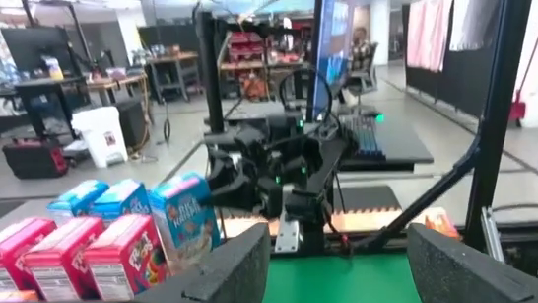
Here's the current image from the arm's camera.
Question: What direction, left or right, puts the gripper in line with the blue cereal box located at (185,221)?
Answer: left

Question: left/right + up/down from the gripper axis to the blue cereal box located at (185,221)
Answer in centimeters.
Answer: left 18.7cm; down 15.3cm

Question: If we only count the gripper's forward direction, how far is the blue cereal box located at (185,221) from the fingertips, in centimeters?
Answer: about 30.6cm

